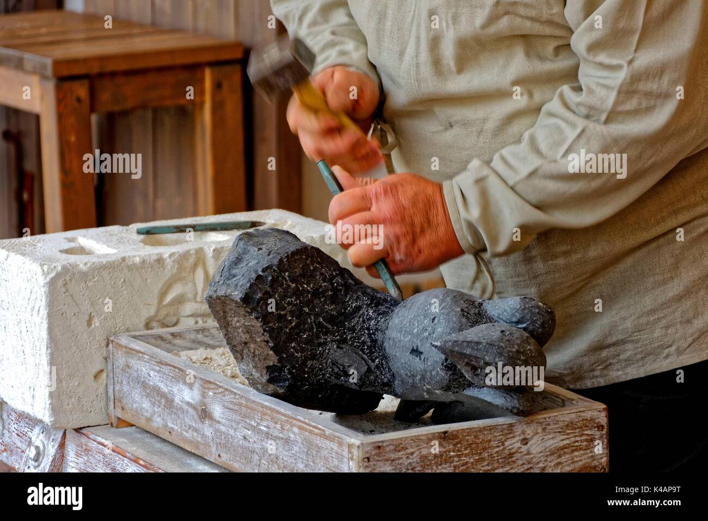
[INFO] approx. length of the wooden tray: 0.39 meters
[INFO] nearer to lens (the wooden table leg at pixel (66, 155) / the wooden tray): the wooden tray
